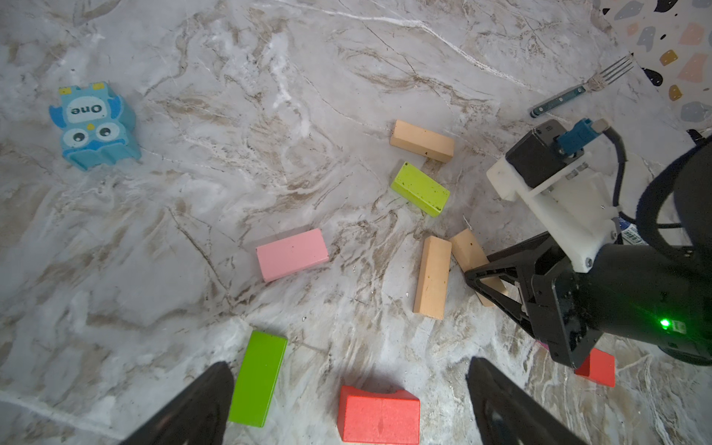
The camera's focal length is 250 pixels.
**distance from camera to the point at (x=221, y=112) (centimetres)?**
26.8 cm

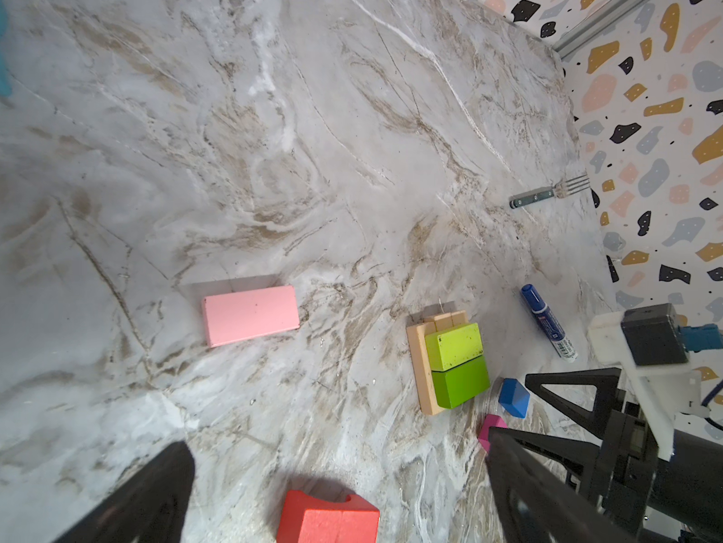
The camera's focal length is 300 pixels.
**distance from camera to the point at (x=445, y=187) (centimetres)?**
36.2 cm

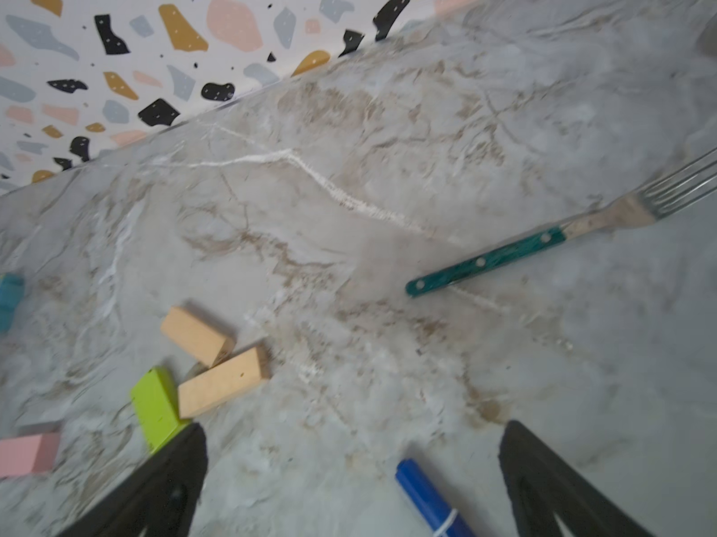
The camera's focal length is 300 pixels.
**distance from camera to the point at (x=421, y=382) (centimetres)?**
21.2 cm

